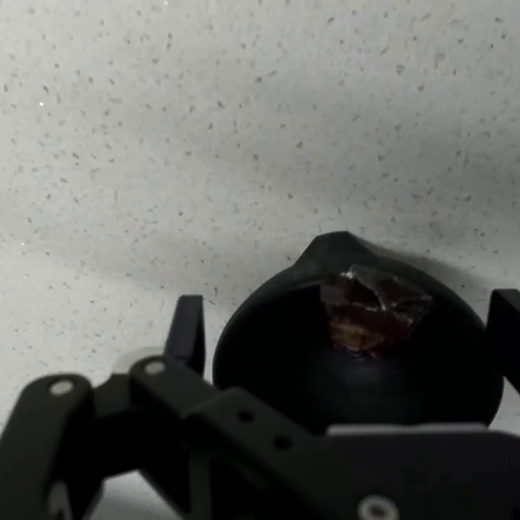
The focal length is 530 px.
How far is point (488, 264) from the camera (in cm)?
25.5
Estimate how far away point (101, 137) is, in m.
0.246
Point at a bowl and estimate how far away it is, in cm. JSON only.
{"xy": [285, 361], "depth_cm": 25.3}
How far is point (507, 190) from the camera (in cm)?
23.3
